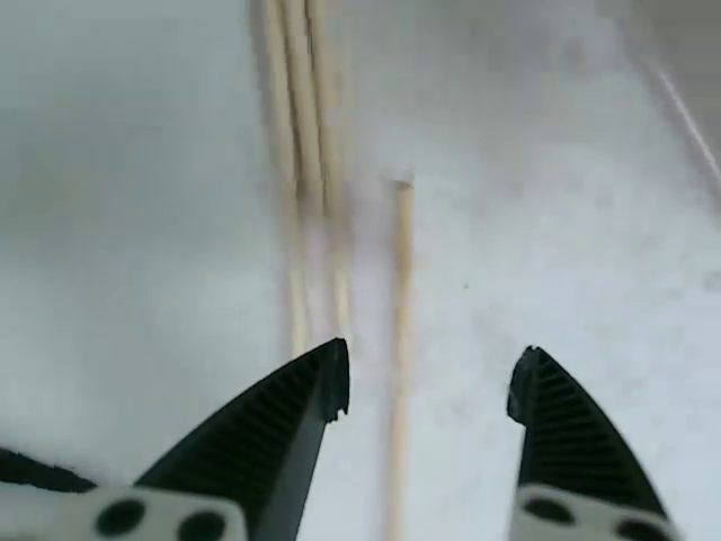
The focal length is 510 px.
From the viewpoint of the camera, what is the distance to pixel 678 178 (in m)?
0.187

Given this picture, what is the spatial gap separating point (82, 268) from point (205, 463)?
0.403 ft

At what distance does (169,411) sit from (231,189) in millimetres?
92

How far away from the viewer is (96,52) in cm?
16.2

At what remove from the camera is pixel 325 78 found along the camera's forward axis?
6.72 inches

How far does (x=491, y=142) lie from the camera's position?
0.595 feet

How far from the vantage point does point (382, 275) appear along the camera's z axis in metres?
0.197

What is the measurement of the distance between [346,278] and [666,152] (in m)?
0.124

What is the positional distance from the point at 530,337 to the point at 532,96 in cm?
9.3

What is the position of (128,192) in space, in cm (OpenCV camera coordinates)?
(-7.7, -2.4, 17.5)

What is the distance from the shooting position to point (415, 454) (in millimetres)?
226

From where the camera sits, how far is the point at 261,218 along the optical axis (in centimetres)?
18.9

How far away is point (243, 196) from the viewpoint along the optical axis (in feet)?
0.612

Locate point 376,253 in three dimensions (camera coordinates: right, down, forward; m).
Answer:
(0.009, -0.004, 0.194)

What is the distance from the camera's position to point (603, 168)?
18.5 centimetres

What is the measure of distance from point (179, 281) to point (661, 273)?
0.607 feet

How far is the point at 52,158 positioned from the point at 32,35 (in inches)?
1.48

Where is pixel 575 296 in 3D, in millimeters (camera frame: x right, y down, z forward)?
(87, 13, 201)
